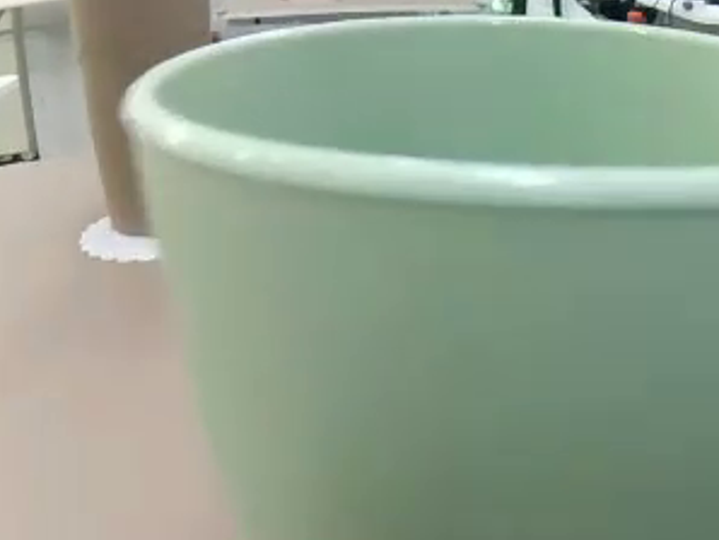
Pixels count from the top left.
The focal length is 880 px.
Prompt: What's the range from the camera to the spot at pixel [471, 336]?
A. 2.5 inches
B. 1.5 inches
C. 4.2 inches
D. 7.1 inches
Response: A

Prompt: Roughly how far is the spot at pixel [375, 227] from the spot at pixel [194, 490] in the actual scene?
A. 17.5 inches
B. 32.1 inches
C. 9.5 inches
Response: C

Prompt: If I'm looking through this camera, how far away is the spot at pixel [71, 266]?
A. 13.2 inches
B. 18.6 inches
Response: B

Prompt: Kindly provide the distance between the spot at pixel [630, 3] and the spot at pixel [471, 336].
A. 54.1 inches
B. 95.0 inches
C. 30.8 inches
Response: B

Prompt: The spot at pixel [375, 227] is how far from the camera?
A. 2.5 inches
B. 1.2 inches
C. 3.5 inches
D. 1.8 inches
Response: A

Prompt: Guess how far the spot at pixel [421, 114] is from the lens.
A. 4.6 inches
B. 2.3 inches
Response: A

